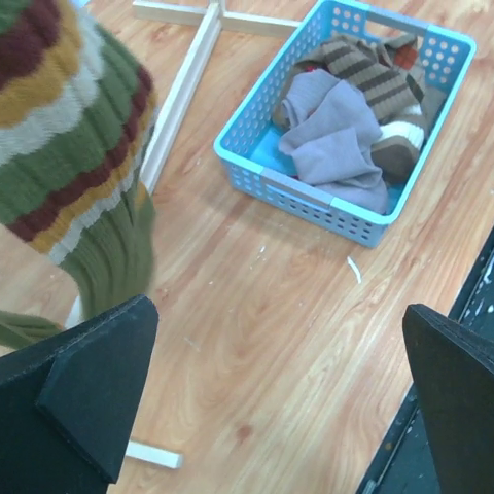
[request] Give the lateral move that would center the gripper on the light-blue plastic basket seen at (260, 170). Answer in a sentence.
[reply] The left/right displacement of the light-blue plastic basket seen at (260, 170) relative to the tool tip is 2.1 cm left.
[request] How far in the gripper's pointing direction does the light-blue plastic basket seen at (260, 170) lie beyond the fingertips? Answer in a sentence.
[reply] The approach-axis offset between the TCP and the light-blue plastic basket seen at (260, 170) is 27.9 cm.
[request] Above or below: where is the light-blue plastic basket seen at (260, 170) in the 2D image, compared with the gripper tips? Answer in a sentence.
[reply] In the 2D image, the light-blue plastic basket seen at (260, 170) is above the gripper tips.
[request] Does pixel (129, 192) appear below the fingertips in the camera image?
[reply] No.
